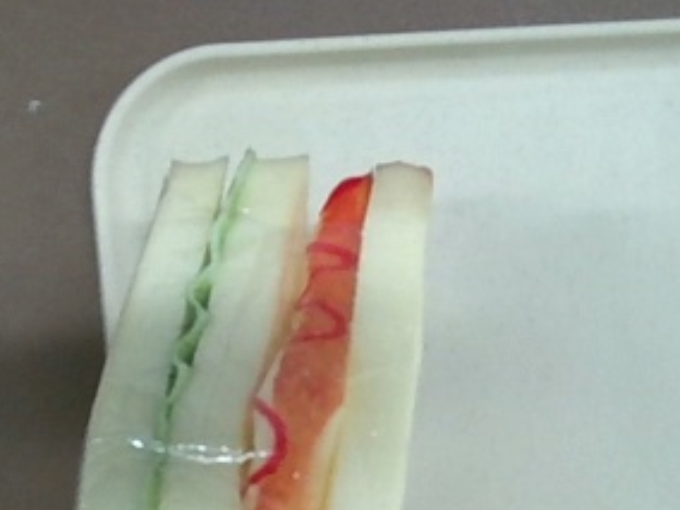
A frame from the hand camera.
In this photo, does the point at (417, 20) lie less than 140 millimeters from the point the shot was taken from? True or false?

false

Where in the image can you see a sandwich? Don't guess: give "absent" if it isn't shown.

(264, 480)

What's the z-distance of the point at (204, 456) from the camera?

Close to 117 millimeters.

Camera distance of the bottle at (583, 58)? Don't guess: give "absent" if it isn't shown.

absent

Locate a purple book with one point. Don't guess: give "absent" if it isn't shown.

absent

